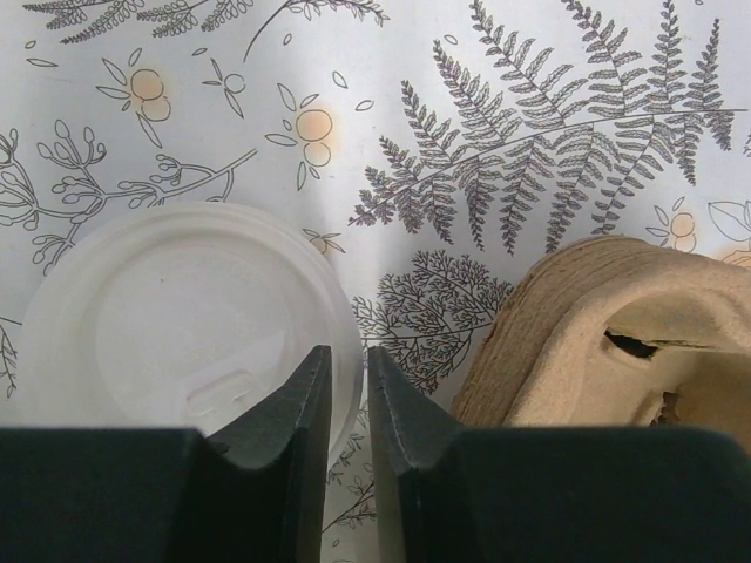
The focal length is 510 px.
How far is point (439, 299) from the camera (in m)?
0.200
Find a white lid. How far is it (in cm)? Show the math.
Pixel: (185, 307)
Endpoints: (32, 301), (360, 343)
Apparent span = √((360 - 32)² + (343 - 301)²) = 331 px
Real span ≈ 11.8 cm
Depth = focal length × real span / apparent span = 510 × 11.8 / 331 = 18.2 cm
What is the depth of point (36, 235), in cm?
17.6
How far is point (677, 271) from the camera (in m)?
0.124
